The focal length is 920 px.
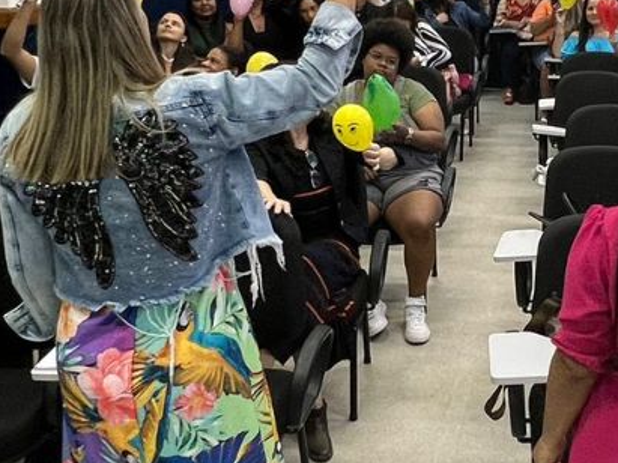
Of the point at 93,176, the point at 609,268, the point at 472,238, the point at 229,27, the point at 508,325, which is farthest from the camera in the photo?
the point at 229,27

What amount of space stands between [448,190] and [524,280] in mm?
1203

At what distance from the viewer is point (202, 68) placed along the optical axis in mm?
4609

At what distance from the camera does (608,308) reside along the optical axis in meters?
1.39

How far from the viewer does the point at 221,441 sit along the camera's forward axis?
1836 mm

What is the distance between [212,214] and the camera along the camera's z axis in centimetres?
174

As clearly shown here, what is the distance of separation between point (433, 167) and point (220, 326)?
2.51 meters

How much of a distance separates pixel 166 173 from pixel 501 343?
3.38 feet

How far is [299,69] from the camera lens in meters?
1.65

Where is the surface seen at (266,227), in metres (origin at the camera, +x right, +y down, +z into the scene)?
(-0.07, -0.01, 1.82)

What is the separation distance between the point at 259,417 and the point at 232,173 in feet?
1.61

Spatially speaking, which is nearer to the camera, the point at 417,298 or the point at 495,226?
the point at 417,298

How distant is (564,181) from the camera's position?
10.7ft

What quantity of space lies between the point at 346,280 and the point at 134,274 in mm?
1653

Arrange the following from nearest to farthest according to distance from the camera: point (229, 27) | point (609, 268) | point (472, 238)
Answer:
point (609, 268) → point (472, 238) → point (229, 27)

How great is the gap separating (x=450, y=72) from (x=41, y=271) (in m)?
4.58

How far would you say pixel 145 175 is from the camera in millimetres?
1656

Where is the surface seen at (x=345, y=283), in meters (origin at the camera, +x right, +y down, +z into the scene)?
(0.14, 0.18, 3.32)

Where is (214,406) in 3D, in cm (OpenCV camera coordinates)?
(-16, 32, 181)

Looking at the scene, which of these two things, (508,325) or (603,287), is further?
(508,325)

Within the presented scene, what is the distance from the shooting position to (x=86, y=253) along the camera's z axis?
171 cm

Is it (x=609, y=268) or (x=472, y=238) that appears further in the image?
(x=472, y=238)

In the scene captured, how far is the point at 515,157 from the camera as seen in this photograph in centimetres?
668
